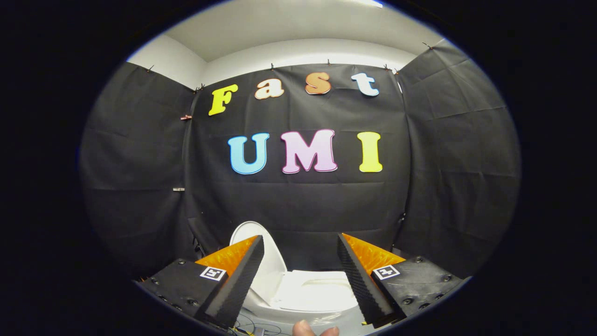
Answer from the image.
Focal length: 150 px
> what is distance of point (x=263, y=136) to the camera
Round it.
About 100 cm
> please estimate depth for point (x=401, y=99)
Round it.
About 87 cm
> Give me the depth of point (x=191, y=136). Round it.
About 106 cm
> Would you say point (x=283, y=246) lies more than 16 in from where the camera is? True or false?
True
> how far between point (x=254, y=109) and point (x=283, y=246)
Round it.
About 122 cm
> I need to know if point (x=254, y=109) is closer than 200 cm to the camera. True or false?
True
